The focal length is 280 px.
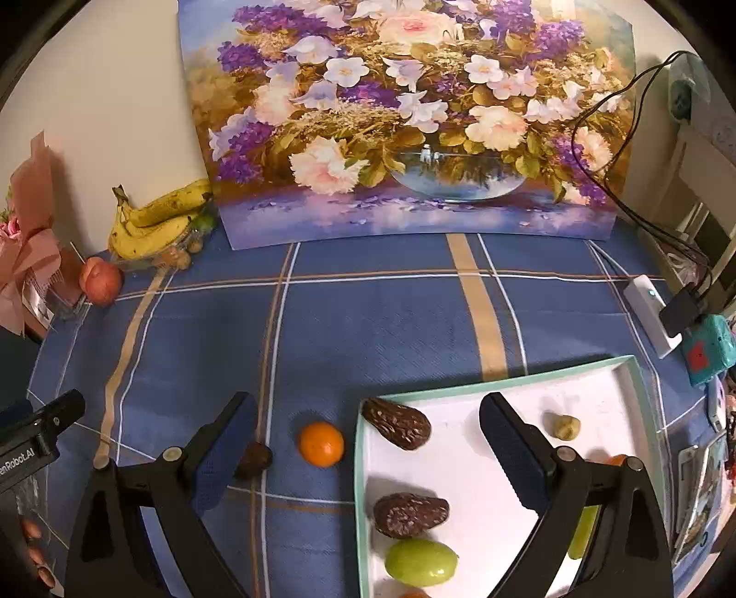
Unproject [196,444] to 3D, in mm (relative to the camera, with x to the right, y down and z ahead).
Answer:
(-53, 40, 69)

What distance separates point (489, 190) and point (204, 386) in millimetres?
392

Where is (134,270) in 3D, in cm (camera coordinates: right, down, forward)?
(-38.3, -7.5, 34.4)

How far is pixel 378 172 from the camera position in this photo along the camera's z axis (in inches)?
11.44

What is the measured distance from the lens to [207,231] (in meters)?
0.361

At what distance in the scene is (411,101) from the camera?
0.758ft

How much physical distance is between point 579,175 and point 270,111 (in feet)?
1.294

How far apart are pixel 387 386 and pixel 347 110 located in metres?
0.280

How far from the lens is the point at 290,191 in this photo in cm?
30.5

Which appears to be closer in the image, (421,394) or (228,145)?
(421,394)

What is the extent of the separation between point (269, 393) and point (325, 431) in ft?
0.244

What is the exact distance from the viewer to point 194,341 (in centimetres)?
27.7

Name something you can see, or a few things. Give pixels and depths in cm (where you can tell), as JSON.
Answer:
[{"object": "blue plaid tablecloth", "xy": [368, 322], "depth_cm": 27.5}, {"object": "flower painting", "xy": [405, 120], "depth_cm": 24.7}, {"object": "small orange", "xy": [321, 444], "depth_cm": 19.1}, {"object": "green grape", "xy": [421, 562]}]

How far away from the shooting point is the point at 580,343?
0.785ft

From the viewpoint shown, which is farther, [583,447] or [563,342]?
[563,342]

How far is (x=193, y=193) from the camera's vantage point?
0.298 m

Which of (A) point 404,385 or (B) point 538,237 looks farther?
(B) point 538,237

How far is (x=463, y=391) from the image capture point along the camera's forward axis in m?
0.210
